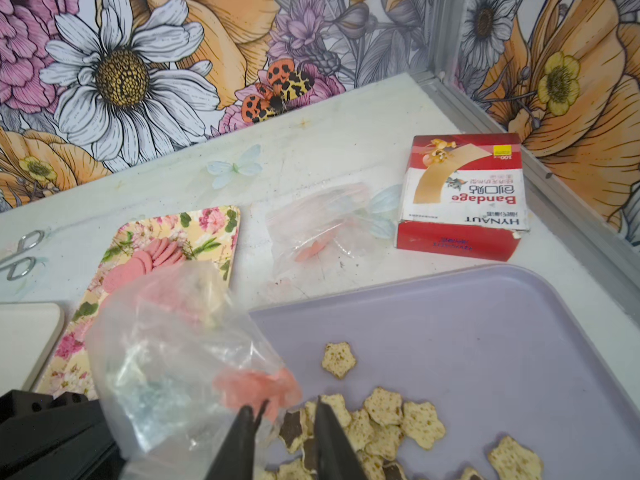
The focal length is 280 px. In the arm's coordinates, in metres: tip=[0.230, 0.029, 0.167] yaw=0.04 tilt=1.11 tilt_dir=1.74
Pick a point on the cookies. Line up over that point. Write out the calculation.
Cookies: at (382, 416)
Where the gripper would land: (337, 449)
Gap right in the picture ≈ 0.038 m
Gap up in the picture ≈ 0.020 m
Picture right, in the arm's axes = (cos(yaw), sin(yaw)) = (cos(0.04), sin(0.04)) = (0.999, 0.040)
Picture up, in the arm's axes = (-sin(yaw), cos(yaw)) = (-0.040, 0.999)
Move = gap right * picture right + gap up * picture up = 0.038 * (0.999, 0.040) + 0.020 * (-0.040, 0.999) = (0.037, 0.022) m
Target = tip + move = (0.230, 0.029) + (0.037, 0.022) = (0.267, 0.051) m
Length of the move = sqrt(0.037^2 + 0.022^2) = 0.043 m
Lined up before the move (within 0.02 m)? 0.043 >= 0.02, so no
